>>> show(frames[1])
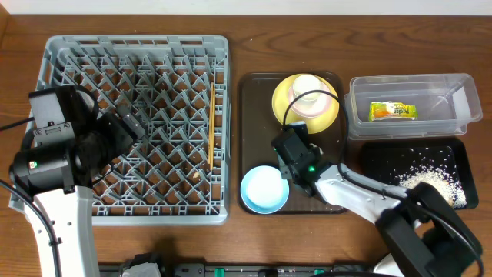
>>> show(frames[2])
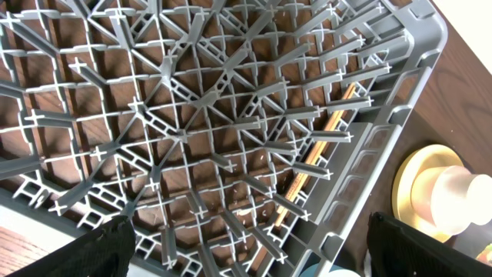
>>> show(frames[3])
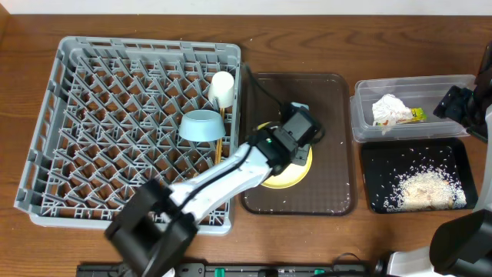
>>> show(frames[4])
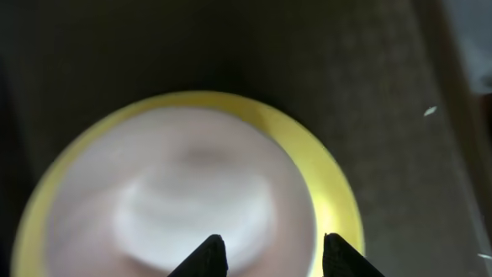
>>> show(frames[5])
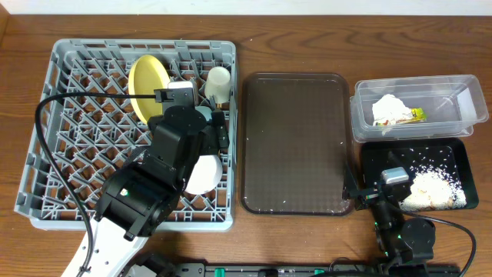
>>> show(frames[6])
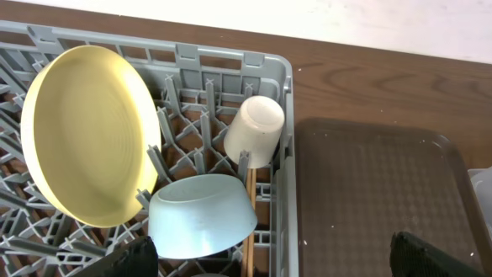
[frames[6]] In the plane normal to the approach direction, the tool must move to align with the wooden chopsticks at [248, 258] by 0.027 m to the left and 0.191 m down.
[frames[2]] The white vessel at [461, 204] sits 0.431 m from the gripper's fingertips.
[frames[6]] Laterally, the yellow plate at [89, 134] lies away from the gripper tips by 0.187 m to the left.
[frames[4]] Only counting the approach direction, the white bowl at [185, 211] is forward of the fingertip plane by 0.065 m.
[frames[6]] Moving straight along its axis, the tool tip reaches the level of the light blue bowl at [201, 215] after 0.130 m.
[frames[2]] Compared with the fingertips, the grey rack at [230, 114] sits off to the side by 0.021 m to the left.
